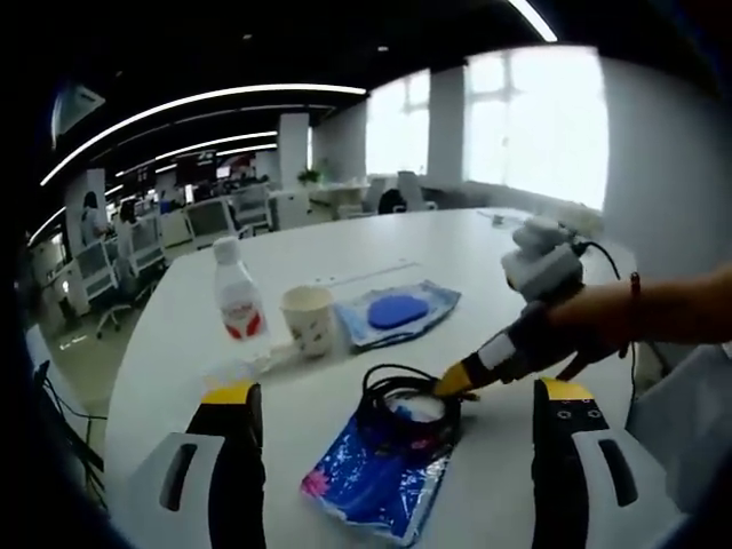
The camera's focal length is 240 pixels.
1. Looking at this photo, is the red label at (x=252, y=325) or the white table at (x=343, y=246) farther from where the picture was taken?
The white table.
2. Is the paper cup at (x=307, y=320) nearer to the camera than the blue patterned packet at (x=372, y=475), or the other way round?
The blue patterned packet.
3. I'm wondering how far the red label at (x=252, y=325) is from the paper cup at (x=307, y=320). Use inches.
2.7 in.
